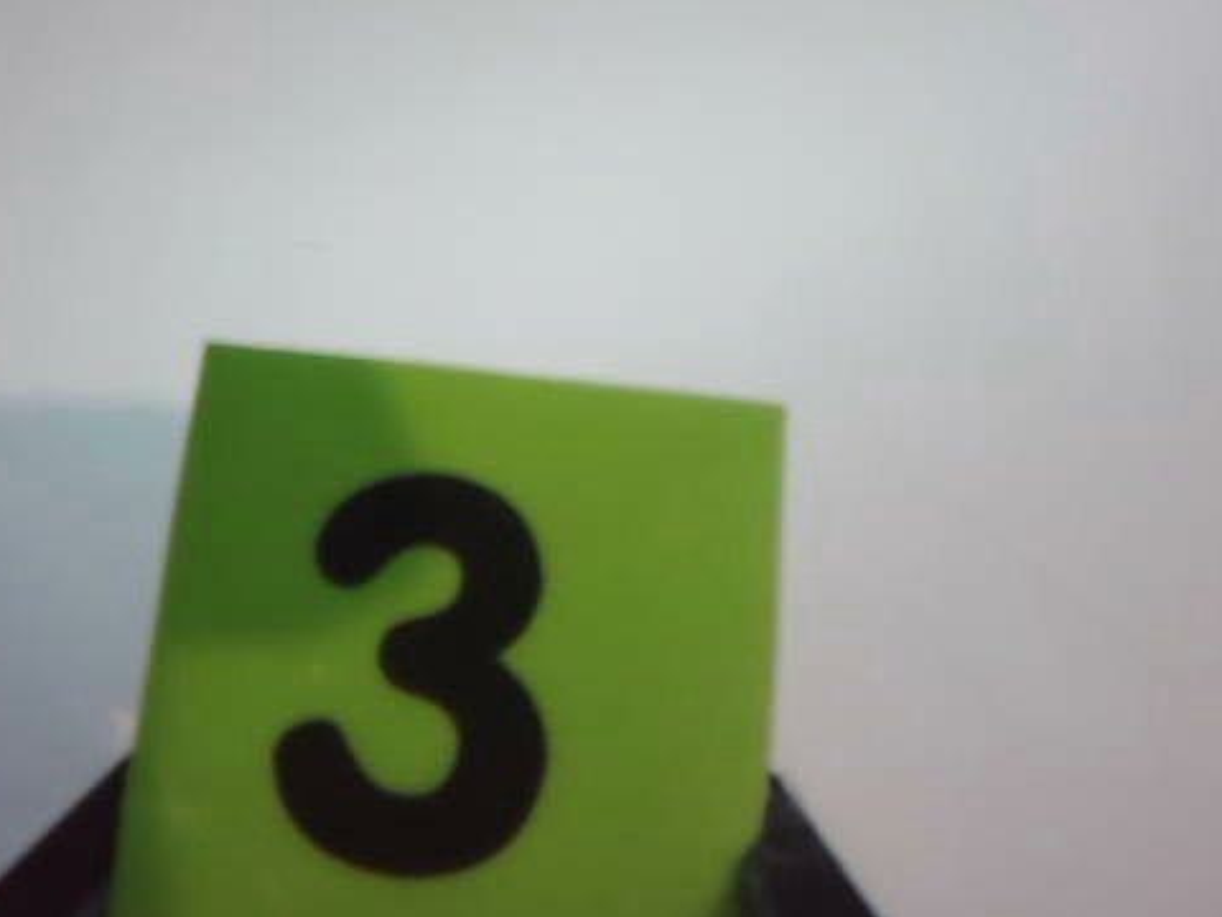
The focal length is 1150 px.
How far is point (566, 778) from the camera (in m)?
0.086
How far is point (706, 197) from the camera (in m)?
0.292
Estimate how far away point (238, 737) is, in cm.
8.5
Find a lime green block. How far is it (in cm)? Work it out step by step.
Position in the image: (462, 673)
Edges: (156, 636), (769, 698)
Apparent size = sqrt((769 - 156)**2 + (698 - 636)**2) = 616 px
Real size ~ 4.6 cm
Depth = focal length * real size / apparent size = 1150 * 4.6 / 616 = 8.6 cm
